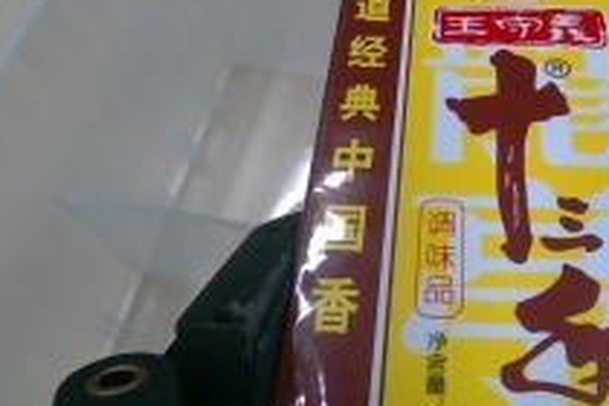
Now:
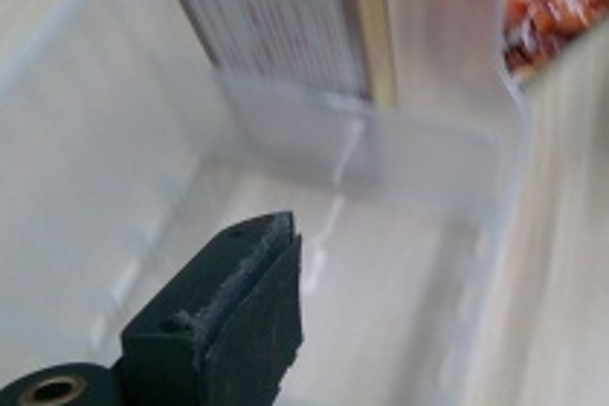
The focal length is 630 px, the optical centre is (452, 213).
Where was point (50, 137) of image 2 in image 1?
[101, 36]
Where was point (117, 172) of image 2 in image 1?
[161, 75]
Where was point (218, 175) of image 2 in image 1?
[251, 81]
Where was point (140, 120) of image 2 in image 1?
[176, 24]
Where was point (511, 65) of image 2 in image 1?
out of view
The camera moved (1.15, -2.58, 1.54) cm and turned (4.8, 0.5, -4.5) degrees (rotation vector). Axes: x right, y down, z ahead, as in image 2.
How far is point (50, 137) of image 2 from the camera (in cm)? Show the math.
Match in image 1: (101, 36)
Lens distortion: small
Without the rotation = (101, 36) rotated by (-4.8, -0.5, 4.5) degrees = (114, 65)
Parallax in y = 65 - 137 = -72 px
Pixels from centre = 65 - 213 = -148 px
Depth = (focal length · move down - pixels from centre · move ahead) / parallax = (630 · (-2.58) - (-148) · 1.54) / (-72) = (-1625.4 - (-227.92)) / (-72) = -1397.48 / (-72) = 19.4 cm
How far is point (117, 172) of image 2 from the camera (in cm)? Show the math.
Match in image 1: (161, 75)
Lens distortion: small
Without the rotation = (161, 75) rotated by (-4.8, -0.5, 4.5) degrees = (169, 107)
Parallax in y = 107 - 172 = -65 px
Pixels from centre = 107 - 213 = -106 px
Depth = (focal length · move down - pixels from centre · move ahead) / parallax = (630 · (-2.58) - (-106) · 1.54) / (-65) = (-1625.4 - (-163.24)) / (-65) = -1462.16 / (-65) = 22.5 cm
